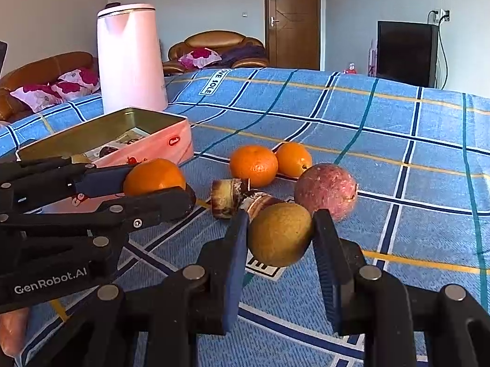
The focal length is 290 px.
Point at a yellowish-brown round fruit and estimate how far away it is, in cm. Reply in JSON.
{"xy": [281, 234], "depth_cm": 10.6}
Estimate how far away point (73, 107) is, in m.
0.492
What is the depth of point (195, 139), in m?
0.389
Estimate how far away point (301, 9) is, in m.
4.246
